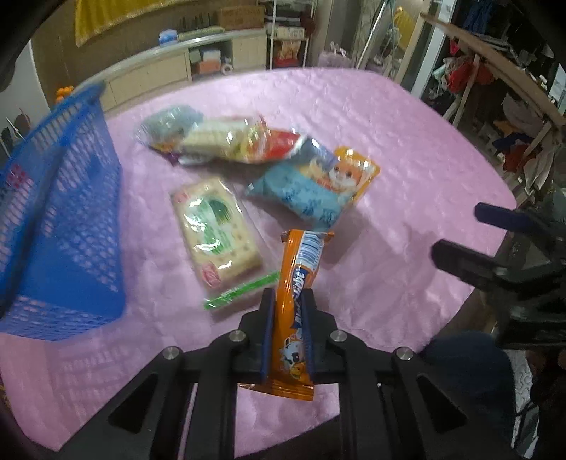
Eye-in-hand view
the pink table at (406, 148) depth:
11.1 in
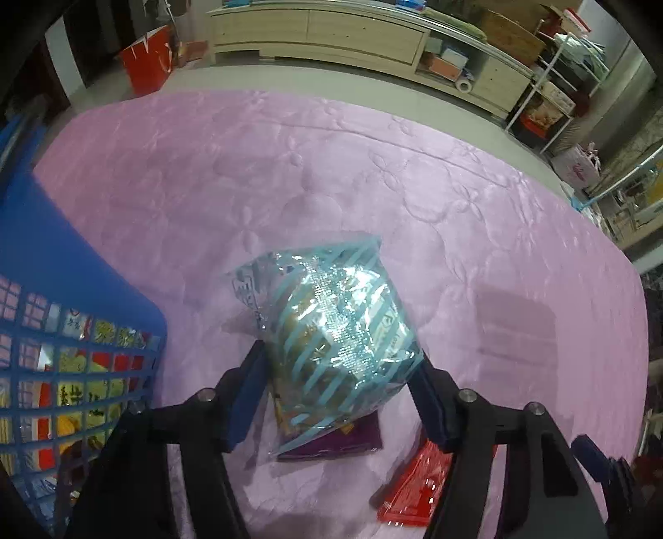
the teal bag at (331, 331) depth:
3.8 in
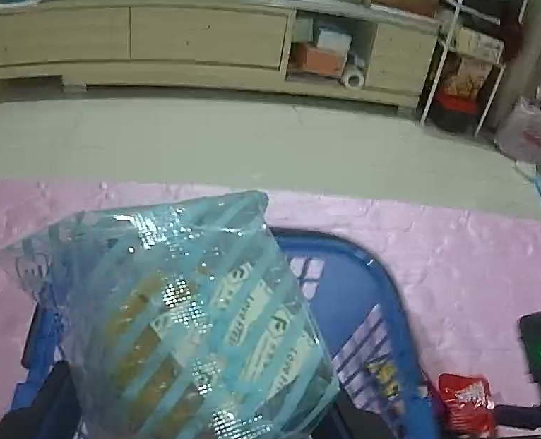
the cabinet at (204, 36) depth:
54.4 in
